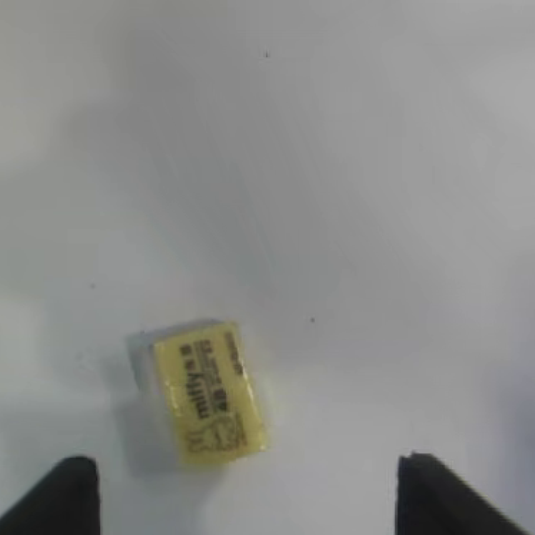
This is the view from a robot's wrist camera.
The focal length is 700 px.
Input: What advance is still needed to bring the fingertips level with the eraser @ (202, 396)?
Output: Approximately 4.9 cm.
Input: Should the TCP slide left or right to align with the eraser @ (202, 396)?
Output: Left.
